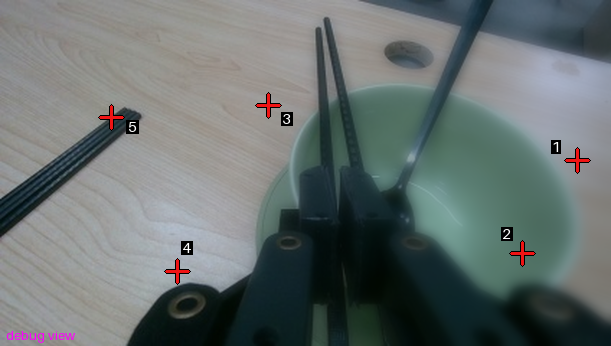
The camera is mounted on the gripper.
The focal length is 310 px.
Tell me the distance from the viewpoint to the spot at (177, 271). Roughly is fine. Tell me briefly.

7 in, roughly.

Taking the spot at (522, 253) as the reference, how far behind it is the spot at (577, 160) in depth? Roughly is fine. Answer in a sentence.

My estimate is 4 in.

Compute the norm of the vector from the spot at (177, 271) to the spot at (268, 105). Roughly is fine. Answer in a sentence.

It comes to 6 in.

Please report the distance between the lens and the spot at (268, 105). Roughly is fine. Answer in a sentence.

The spot at (268, 105) sits about 10 in away.

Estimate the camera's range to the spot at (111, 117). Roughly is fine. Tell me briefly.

Depth: 10 in.

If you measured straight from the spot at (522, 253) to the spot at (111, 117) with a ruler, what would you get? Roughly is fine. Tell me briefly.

Approximately 11 in.

